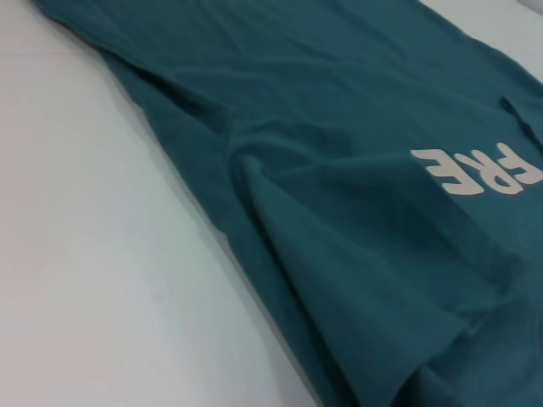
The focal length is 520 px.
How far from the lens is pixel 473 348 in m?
0.245

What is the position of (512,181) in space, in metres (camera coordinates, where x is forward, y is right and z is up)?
(0.370, 0.174, 0.018)

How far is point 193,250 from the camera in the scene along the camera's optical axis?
10.16 inches

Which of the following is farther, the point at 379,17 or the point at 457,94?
the point at 379,17

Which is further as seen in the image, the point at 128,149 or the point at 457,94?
the point at 457,94

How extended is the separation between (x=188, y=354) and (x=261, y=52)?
313 millimetres

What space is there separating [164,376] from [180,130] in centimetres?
16.7

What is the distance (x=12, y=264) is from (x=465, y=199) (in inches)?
10.46

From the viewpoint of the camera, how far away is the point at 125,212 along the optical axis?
26.7 cm

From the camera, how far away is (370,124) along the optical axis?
0.395 metres

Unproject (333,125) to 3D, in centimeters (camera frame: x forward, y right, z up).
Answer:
(37.9, 4.9, 6.0)

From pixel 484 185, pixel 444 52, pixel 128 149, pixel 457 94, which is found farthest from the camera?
pixel 444 52

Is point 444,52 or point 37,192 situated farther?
point 444,52

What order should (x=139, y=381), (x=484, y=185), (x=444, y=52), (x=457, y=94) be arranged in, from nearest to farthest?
(x=139, y=381) → (x=484, y=185) → (x=457, y=94) → (x=444, y=52)

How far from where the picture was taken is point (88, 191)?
0.892 ft

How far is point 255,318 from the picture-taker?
0.236 meters

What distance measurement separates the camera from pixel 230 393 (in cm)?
20.5

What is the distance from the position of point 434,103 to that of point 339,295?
0.940ft

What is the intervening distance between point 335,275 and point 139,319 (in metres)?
0.088

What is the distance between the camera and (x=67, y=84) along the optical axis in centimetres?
34.3

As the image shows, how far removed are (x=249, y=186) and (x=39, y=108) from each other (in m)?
0.140

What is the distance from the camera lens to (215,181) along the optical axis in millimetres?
290

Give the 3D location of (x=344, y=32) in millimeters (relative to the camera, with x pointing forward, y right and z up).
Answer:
(539, 81, 181)
